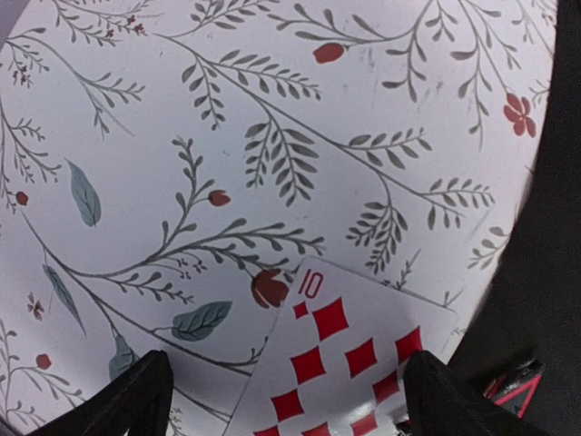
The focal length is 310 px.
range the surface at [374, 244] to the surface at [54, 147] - 122 mm
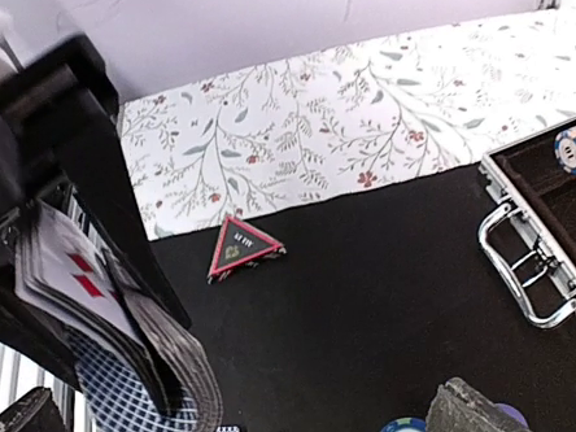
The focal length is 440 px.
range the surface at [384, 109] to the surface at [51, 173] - 389 mm
